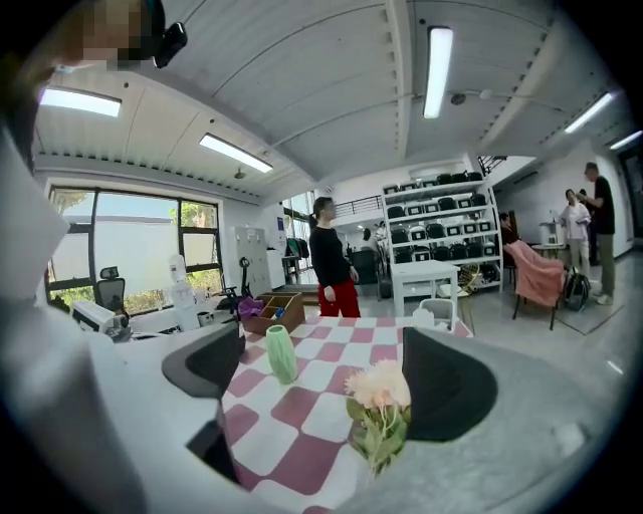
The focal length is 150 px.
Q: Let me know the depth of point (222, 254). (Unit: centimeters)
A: I'd estimate 322.9 centimeters.
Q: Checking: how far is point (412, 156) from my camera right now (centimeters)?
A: Looks like 248.4 centimeters.
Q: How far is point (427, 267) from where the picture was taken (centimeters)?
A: Maybe 138.2 centimeters.
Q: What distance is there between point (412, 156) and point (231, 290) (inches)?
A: It comes to 172.3 inches.
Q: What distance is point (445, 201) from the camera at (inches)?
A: Looks like 80.3 inches.
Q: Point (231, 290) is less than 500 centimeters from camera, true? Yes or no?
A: Yes
